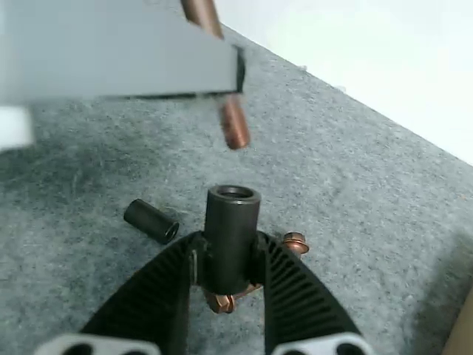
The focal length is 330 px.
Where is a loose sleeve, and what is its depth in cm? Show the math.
Pixel: (149, 220)
Edge pixels: (128, 207), (175, 236)
Size in the image = √((175 − 128)² + (236 − 207)²) = 55 px
Real size ≈ 3.8 cm
Distance from the camera = focal length × real size ÷ size in the image = 330 × 3.8 ÷ 55 = 22.8 cm
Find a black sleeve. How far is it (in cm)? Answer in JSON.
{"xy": [233, 222], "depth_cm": 11.5}
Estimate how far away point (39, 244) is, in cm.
20.4
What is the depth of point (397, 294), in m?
0.243
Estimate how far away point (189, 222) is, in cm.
24.2
